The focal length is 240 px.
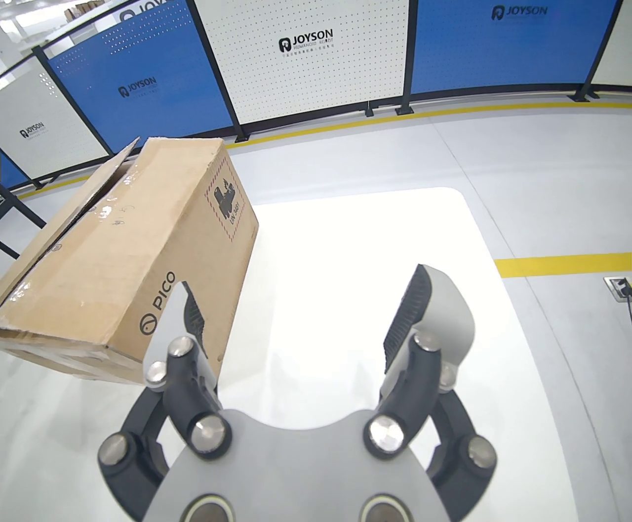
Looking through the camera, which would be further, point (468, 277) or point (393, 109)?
point (393, 109)

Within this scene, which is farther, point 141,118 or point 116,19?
point 141,118

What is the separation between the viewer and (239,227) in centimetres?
37.3

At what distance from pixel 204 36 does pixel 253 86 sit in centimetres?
49.2

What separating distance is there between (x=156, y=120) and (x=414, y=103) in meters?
2.47

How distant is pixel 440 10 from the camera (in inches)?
61.08

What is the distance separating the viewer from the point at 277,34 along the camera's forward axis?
5.620 feet

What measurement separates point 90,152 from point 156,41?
1506mm

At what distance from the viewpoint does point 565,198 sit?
119.0cm

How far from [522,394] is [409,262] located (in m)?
0.20

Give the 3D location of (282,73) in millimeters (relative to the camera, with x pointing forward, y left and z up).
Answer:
(1928, 261, 1586)

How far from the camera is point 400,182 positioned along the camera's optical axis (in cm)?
149.5

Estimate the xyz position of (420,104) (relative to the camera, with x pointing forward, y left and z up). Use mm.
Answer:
(2094, -971, 1438)

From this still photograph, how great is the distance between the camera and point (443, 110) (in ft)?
6.39

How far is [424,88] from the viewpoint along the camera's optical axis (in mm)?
1990

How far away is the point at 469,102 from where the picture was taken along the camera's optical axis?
1.98 m

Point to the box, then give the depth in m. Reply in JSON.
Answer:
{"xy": [123, 257], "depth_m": 0.211}

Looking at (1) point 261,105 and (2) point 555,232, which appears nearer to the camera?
(2) point 555,232
